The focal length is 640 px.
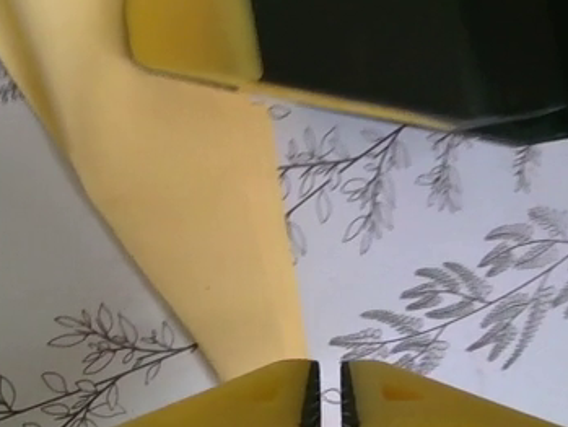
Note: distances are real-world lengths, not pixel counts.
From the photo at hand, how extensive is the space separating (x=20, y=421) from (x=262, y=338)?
48 mm

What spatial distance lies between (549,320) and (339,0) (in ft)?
0.422

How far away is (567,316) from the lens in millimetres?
184

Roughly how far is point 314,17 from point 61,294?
7.0 cm

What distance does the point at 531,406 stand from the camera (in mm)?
176

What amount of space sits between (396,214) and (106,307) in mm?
71

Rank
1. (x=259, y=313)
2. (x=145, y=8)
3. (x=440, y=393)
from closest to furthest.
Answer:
(x=440, y=393) → (x=145, y=8) → (x=259, y=313)

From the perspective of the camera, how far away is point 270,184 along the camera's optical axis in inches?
5.54

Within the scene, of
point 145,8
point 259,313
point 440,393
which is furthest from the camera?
point 259,313

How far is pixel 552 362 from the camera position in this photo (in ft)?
0.591

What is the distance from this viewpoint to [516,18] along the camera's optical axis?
88mm

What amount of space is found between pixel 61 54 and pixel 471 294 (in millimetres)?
115

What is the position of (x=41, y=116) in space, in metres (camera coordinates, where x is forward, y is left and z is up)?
(0.119, 0.045, 0.018)

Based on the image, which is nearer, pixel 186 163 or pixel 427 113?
pixel 427 113

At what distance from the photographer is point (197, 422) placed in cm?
7.4

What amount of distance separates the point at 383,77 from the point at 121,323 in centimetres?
7.1

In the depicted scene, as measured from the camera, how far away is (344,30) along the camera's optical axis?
0.090 metres

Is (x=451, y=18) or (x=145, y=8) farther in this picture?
(x=145, y=8)

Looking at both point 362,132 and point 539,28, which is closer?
point 539,28

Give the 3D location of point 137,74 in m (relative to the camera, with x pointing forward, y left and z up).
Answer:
(0.125, 0.029, 0.028)

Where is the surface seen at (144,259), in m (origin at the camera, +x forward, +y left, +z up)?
(0.128, 0.027, -0.009)

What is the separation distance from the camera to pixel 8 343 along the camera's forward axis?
11.7 centimetres

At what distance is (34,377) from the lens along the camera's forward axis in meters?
0.119
